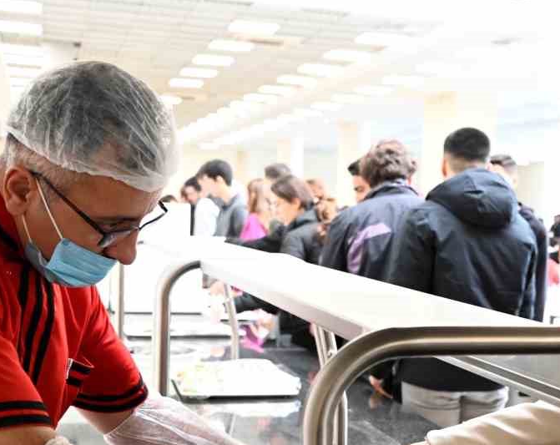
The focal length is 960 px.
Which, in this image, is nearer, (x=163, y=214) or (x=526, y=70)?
(x=163, y=214)

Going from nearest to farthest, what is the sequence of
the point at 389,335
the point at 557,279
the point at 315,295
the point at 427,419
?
the point at 389,335, the point at 315,295, the point at 427,419, the point at 557,279

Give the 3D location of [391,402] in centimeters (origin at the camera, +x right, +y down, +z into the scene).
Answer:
(31, 50, 262)

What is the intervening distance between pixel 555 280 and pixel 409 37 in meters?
2.90

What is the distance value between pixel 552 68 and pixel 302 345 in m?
7.29

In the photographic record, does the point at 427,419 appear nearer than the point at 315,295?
No

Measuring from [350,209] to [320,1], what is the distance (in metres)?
4.27

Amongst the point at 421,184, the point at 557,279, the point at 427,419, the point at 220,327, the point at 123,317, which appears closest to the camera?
the point at 427,419

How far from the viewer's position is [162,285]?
6.14 feet

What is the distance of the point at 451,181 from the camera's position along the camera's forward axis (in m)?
3.36

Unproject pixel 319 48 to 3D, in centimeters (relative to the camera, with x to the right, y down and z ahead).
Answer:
(41, -180, 1022)

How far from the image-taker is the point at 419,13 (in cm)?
800

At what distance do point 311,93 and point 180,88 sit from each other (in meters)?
2.22

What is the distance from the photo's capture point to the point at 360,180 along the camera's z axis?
4413 millimetres

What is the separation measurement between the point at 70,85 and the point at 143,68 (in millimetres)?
12019

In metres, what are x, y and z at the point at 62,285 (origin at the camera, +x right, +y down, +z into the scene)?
(-0.29, 0.08, 1.28)

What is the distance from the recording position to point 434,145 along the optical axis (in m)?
12.9

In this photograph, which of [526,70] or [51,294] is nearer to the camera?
[51,294]

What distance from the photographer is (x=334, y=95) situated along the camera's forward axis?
13.3 metres

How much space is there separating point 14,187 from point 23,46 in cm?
1137

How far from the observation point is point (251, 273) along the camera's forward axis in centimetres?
140

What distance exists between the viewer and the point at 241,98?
15.6 meters

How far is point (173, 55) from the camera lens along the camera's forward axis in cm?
1164
